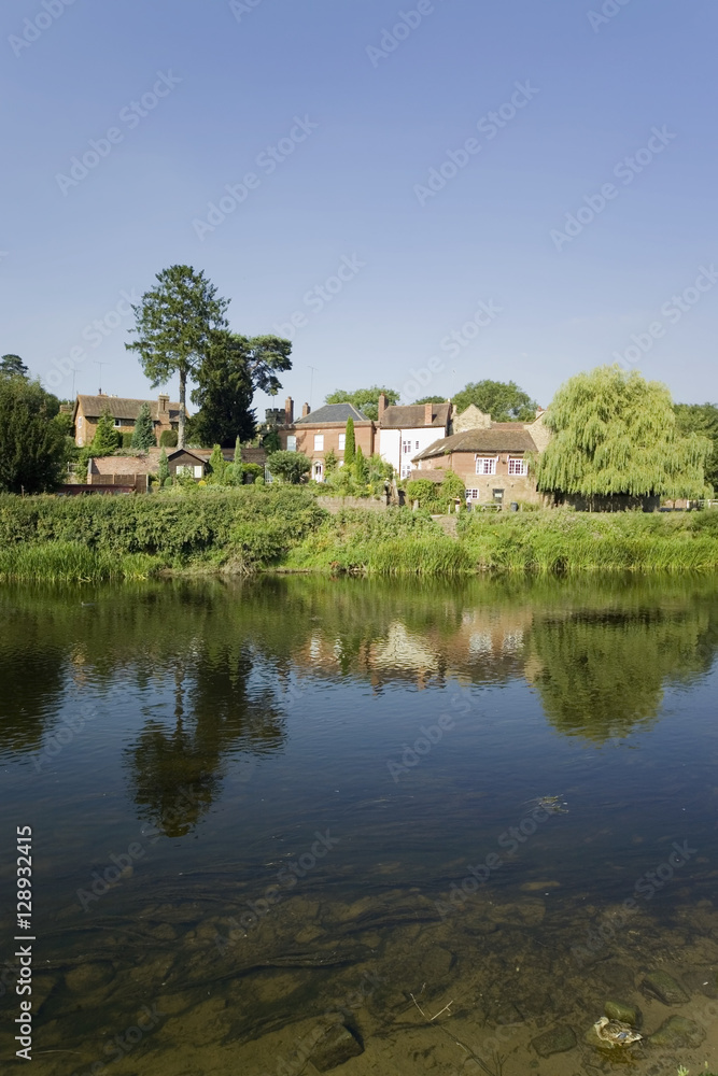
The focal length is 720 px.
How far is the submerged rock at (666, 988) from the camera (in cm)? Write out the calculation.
Edge pixels: (648, 973), (683, 1003)
Real size ≈ 37.1 cm
Size in pixels = √((683 - 648)² + (1003 - 973)²) = 46 px
Depth = focal length × real size / size in pixels = 720 × 37.1 / 46 = 580.7 cm
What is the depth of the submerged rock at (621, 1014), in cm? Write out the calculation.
Edge pixels: (604, 1007), (637, 1017)
Real size ≈ 26.4 cm
Size in pixels = √((637 - 604)² + (1017 - 1007)²) = 34 px
Depth = focal length × real size / size in pixels = 720 × 26.4 / 34 = 559.1 cm
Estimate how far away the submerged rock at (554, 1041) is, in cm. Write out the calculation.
Edge pixels: (535, 1051), (574, 1031)
Real size ≈ 31.7 cm
Size in pixels = √((574 - 535)² + (1051 - 1031)²) = 44 px
Depth = focal length × real size / size in pixels = 720 × 31.7 / 44 = 518.7 cm
